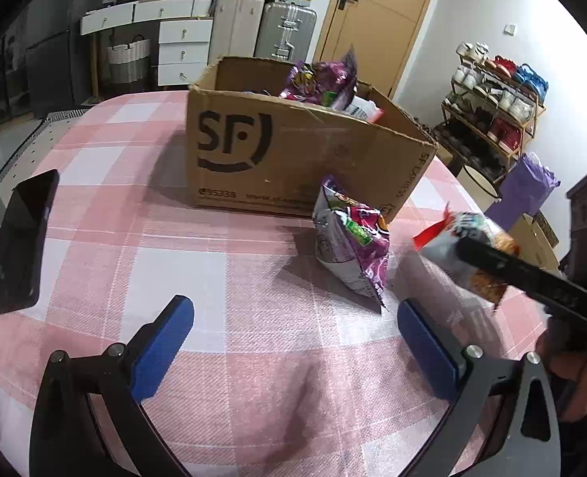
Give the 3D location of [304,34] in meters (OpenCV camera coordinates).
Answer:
(0.077, -1.492, 1.354)

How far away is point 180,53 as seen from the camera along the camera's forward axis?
129.4cm

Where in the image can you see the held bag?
(443, 248)

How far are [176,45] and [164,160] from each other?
69.79 inches

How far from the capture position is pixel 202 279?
183 millimetres

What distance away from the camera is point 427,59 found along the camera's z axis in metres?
2.023

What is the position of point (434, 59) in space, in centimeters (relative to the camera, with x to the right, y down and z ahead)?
(161.4, -204.9, 192.2)

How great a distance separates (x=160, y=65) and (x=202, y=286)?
2.007 metres

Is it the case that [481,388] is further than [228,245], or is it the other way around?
[228,245]

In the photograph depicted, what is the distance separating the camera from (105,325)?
0.441ft

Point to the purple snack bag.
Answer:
(352, 245)

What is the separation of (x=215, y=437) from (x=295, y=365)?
7.6 cm

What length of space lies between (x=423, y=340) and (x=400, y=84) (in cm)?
339.6

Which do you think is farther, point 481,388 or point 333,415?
point 333,415

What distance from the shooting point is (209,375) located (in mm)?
136

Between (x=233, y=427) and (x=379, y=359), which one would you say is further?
(x=379, y=359)

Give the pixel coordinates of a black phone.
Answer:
(24, 241)

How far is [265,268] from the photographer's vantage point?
0.205 meters

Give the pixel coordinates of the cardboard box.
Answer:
(302, 157)

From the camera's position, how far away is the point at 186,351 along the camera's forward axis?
14.3 cm

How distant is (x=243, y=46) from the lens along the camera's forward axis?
136.6 cm
